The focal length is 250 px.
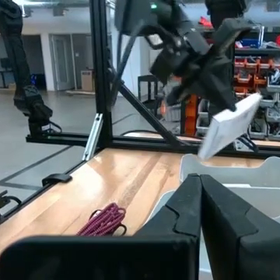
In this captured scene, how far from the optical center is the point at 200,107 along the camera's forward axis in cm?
220.7

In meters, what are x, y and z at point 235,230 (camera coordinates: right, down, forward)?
(0.023, 0.022, 0.058)

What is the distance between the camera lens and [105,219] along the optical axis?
1.192 ft

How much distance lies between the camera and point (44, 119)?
847mm

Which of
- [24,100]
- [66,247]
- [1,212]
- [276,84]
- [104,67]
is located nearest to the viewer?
[66,247]

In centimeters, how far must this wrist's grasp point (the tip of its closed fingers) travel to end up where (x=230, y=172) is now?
39.2

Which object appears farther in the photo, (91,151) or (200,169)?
(91,151)

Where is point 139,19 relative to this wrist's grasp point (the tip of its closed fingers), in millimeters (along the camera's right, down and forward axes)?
(-25, -183, 241)

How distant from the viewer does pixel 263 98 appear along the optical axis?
1.95m

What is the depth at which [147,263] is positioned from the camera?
0.119ft

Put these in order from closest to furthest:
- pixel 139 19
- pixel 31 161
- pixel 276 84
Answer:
pixel 139 19 → pixel 276 84 → pixel 31 161

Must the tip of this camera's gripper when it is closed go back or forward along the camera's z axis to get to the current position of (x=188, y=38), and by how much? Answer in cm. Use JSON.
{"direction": "forward", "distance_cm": 24.4}

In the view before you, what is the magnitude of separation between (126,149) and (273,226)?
710mm

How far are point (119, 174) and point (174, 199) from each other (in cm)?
53.0

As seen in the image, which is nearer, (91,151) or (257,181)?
(257,181)

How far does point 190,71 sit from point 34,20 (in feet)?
16.79

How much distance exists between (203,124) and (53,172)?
4.786 ft

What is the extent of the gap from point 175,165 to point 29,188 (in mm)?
1881

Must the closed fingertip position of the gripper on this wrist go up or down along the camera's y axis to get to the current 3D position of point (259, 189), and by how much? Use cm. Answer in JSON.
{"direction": "down", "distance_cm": 5.3}

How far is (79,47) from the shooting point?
4705 mm

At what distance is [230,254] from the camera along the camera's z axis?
0.06 meters

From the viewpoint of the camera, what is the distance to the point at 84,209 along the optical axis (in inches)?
18.30

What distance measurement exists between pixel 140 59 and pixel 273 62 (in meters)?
2.77

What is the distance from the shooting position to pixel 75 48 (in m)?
4.72

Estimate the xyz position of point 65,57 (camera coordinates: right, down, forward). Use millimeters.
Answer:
(-1317, -1494, 4770)

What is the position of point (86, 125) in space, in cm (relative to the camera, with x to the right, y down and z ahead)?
(-64.6, -17.9, 325.8)

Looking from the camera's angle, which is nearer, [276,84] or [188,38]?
[188,38]
